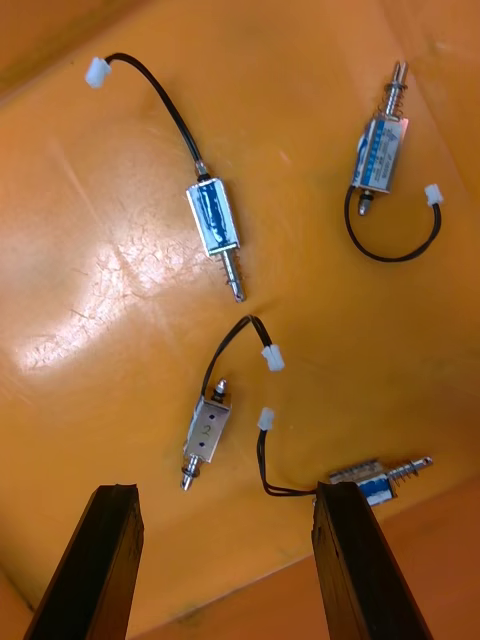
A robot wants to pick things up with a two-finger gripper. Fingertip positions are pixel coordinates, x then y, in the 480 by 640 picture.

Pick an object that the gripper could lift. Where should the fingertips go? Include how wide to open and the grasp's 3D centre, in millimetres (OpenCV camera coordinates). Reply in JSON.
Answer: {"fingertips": [[162, 205], [241, 162]], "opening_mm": 39, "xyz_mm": [-13, -55, 172]}

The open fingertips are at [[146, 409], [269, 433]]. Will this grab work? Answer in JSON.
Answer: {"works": true}

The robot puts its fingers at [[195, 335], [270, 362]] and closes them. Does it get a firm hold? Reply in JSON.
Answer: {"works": false, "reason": "misses"}

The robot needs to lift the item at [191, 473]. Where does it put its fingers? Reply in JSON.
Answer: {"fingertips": [[166, 421], [238, 444]]}

